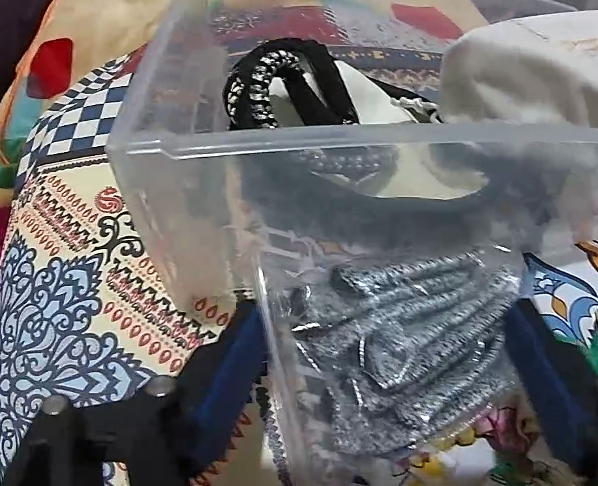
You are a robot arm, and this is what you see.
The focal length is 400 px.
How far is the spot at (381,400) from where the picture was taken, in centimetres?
10.3 cm

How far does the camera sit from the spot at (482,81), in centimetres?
13.1 cm

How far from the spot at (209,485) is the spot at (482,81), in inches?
6.7 in

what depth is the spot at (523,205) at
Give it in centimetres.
12.4 cm

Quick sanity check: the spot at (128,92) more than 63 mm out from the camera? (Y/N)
Y

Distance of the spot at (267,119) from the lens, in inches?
5.8 in

